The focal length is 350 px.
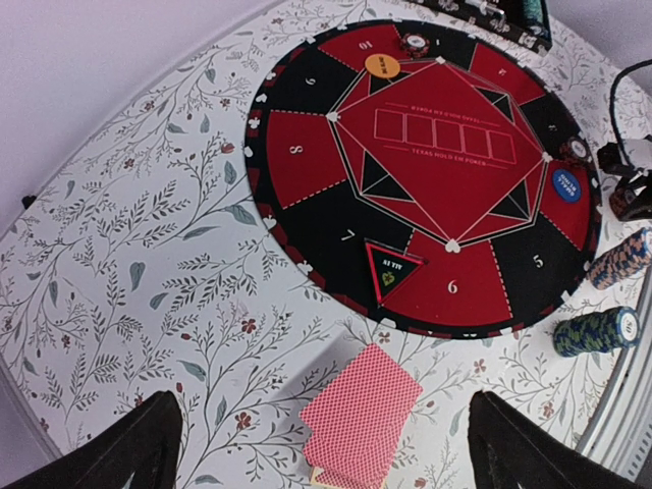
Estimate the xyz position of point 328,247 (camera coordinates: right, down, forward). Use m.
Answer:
(0.006, 0.007, 0.341)

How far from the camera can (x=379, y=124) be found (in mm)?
395

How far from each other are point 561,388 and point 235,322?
13.90 inches

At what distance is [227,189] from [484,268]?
0.935ft

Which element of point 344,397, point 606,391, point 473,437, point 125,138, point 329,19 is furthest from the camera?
point 329,19

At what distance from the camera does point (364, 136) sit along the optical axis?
0.388m

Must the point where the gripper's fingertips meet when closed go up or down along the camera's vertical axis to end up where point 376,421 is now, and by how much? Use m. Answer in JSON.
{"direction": "down", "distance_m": 0.096}

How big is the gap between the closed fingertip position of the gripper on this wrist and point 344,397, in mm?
185

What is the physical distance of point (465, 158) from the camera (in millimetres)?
382

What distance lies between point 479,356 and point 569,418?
145 mm

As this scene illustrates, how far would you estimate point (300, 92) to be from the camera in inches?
16.15

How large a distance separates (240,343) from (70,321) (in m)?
0.201

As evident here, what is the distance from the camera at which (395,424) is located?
25.4 centimetres

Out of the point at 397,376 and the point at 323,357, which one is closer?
the point at 397,376

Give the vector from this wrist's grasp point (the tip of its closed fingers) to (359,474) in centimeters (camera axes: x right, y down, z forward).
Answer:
(2.9, 14.0, 14.5)

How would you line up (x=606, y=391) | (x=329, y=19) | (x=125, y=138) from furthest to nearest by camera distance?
1. (x=329, y=19)
2. (x=125, y=138)
3. (x=606, y=391)

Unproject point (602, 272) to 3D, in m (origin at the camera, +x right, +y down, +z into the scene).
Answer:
(0.325, 0.038, 0.312)

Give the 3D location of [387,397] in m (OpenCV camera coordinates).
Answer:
(0.053, 0.130, 0.262)

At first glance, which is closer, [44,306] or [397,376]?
[397,376]

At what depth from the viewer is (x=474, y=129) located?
39.9cm

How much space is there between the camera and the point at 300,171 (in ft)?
1.211

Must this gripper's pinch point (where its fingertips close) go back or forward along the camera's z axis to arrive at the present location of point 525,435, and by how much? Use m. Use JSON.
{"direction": "back", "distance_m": 0.030}

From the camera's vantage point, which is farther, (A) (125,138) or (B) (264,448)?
(A) (125,138)

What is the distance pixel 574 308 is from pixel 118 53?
25.26 inches

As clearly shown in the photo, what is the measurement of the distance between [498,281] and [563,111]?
32.2 centimetres

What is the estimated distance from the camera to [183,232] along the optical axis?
345 millimetres

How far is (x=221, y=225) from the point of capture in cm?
34.8
